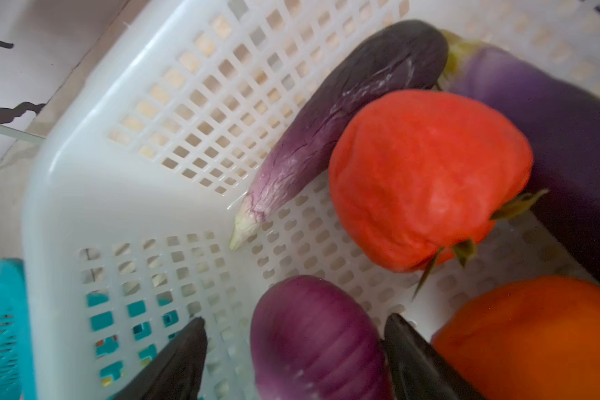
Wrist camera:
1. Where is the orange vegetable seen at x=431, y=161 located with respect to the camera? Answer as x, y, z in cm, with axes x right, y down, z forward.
(4.3, -1.0, 7.3)
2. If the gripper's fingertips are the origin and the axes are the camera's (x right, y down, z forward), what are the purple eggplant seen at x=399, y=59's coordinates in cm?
(5.3, -11.4, 2.1)
